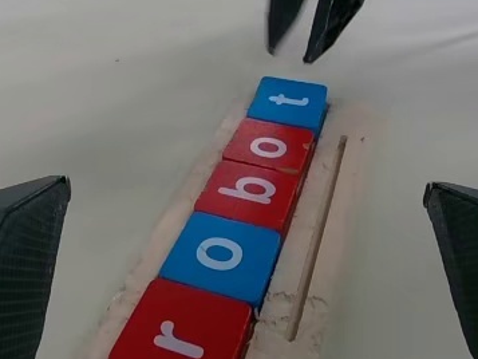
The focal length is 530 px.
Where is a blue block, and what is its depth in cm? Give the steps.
Position in the image: (225, 256)
Opposite edges: (177, 241), (272, 272)
Size in pixels = √((272 - 177)² + (272 - 241)²) = 100 px
Actual size ≈ 3.4 cm
Depth = focal length × actual size / size in pixels = 530 × 3.4 / 100 = 18.0 cm
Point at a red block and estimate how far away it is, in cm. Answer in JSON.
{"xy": [180, 346], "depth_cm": 14.9}
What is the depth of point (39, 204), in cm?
8.7
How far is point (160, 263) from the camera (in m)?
0.18
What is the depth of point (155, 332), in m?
0.15
